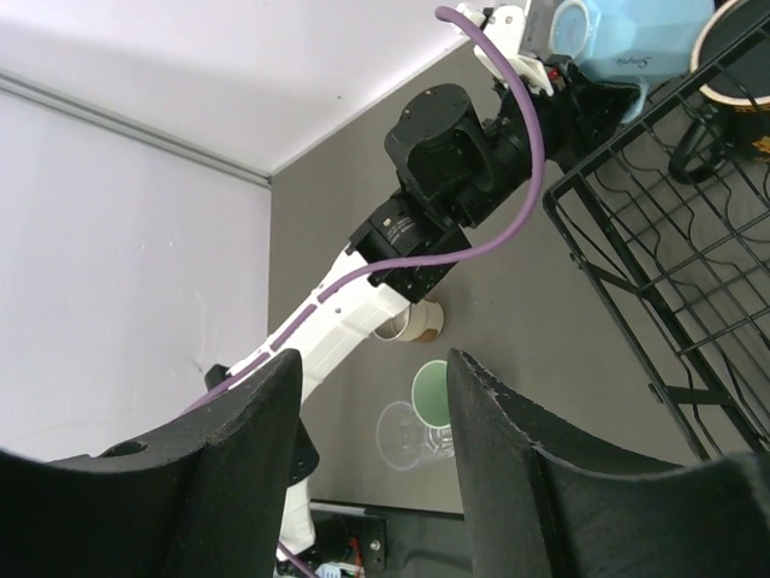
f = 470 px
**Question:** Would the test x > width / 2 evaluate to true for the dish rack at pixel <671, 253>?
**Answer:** Yes.

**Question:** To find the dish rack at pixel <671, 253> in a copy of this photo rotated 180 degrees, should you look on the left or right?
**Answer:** Left.

